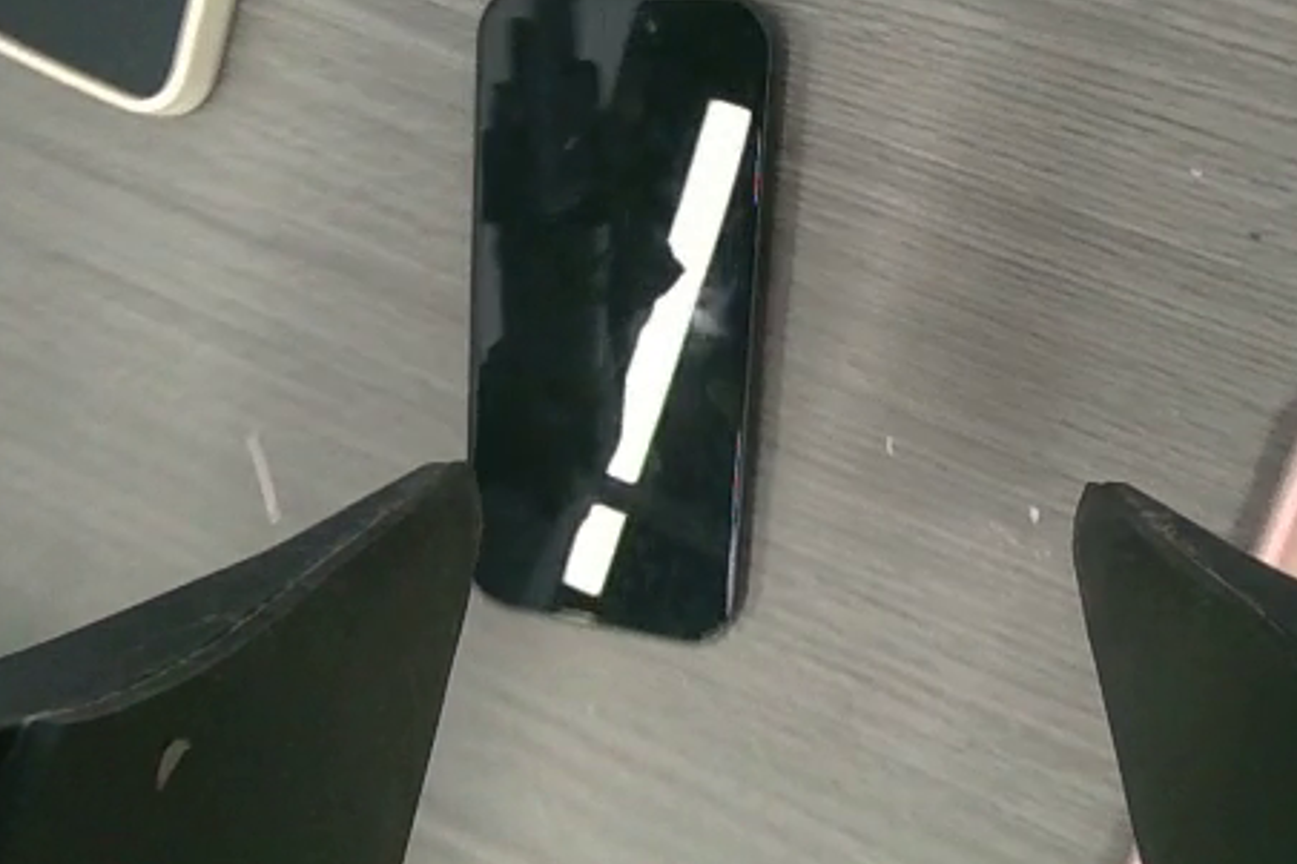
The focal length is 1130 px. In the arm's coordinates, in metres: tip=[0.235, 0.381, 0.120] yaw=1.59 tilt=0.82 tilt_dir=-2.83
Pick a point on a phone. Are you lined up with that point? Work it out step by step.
Phone: at (624, 119)
Going straight down, the gripper lands at: (916, 416)
Offset right in the picture: about -0.064 m
Offset up in the picture: about 0.064 m
Picture right, in the arm's axes = (cos(yaw), sin(yaw)) = (cos(1.59), sin(1.59)) = (-0.019, 1.000)
Picture up, in the arm's axes = (-sin(yaw), cos(yaw)) = (-1.000, -0.019)
Move = offset right * picture right + offset up * picture up = -0.064 * (-0.019, 1.000) + 0.064 * (-1.000, -0.019) = (-0.063, -0.065) m
New position = tip + move = (0.235, 0.381) + (-0.063, -0.065) = (0.172, 0.316) m
Distance to move = sqrt((-0.063)^2 + (-0.065)^2) = 0.091 m
Lined up (within 0.02 m)? 0.091 >= 0.02, so no
